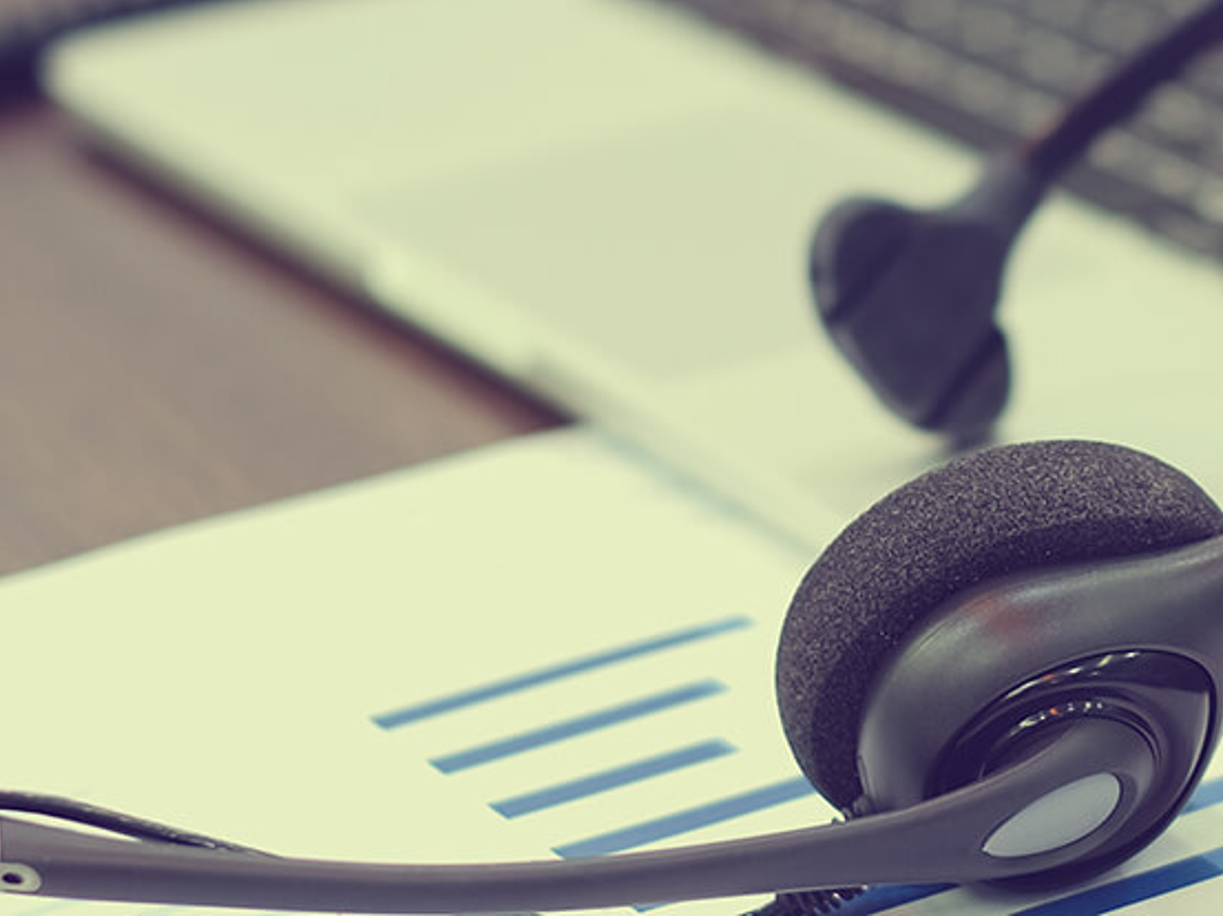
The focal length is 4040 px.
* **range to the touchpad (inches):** 25.7
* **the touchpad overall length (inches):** 3.7
